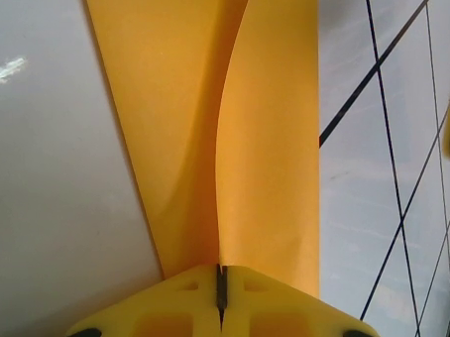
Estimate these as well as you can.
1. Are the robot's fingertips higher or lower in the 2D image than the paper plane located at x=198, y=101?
lower
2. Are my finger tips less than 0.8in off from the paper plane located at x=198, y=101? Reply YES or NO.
NO
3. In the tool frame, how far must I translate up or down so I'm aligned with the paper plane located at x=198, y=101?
1.6in up
